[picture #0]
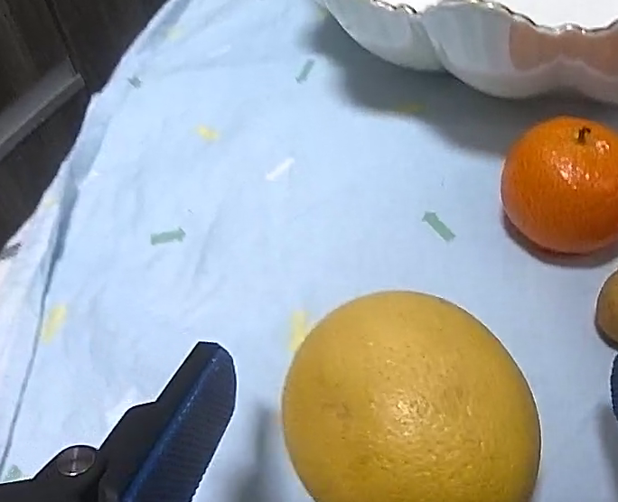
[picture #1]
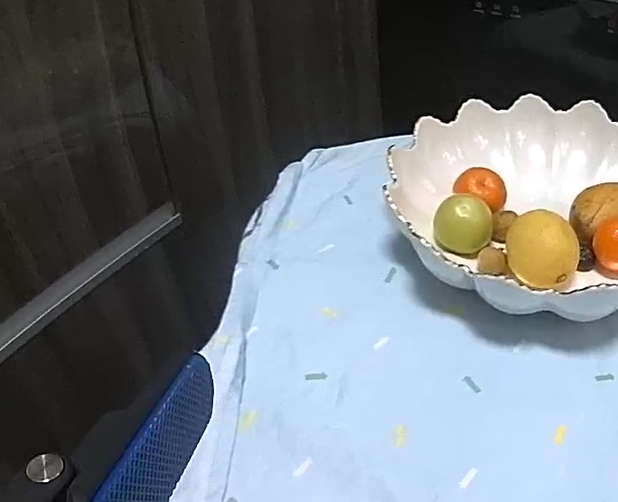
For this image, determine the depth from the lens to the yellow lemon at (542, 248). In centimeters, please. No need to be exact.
roughly 36 cm
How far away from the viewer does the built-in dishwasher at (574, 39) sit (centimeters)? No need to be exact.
roughly 62 cm
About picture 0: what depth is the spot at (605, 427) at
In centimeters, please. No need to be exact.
roughly 13 cm
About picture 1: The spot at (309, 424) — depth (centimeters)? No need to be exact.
roughly 34 cm
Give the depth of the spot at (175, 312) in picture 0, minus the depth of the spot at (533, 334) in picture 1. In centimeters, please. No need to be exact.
-18 cm
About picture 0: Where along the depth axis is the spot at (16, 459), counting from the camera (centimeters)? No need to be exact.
roughly 16 cm
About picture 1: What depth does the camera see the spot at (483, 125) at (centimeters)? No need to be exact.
roughly 51 cm
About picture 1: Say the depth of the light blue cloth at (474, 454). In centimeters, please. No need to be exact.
roughly 30 cm
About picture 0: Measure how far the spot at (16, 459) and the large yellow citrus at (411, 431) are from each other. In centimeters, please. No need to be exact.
roughly 14 cm
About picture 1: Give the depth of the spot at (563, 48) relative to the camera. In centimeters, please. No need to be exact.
roughly 64 cm
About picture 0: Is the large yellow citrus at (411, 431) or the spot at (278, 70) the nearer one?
the large yellow citrus at (411, 431)
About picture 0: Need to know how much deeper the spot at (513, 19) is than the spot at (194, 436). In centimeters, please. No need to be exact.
roughly 5 cm
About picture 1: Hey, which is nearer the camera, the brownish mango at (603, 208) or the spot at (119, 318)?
the brownish mango at (603, 208)
